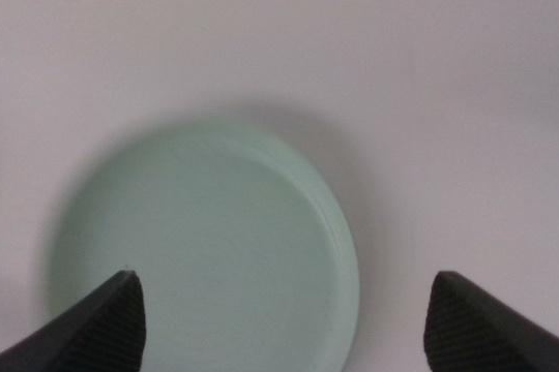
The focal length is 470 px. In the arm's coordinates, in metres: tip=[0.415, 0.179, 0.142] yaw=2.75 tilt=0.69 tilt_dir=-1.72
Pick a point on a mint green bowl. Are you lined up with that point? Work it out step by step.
Mint green bowl: pixel (207, 211)
Going straight down, the gripper lands at: (322, 328)
Offset right in the picture ≈ -0.063 m
Offset up in the picture ≈ 0.066 m
Picture right, in the arm's axes = (cos(yaw), sin(yaw)) = (cos(2.75), sin(2.75)) = (-0.924, 0.382)
Picture up, in the arm's axes = (-sin(yaw), cos(yaw)) = (-0.382, -0.924)
Move = offset right · picture right + offset up · picture up = -0.063 · (-0.924, 0.382) + 0.066 · (-0.382, -0.924) = (0.033, -0.085) m
New position = tip + move = (0.415, 0.179) + (0.033, -0.085) = (0.448, 0.094) m
Length of the move = √(0.033² + (-0.085)²) = 0.091 m
Lined up (within 0.02 m)? 0.091 ≥ 0.02, so no
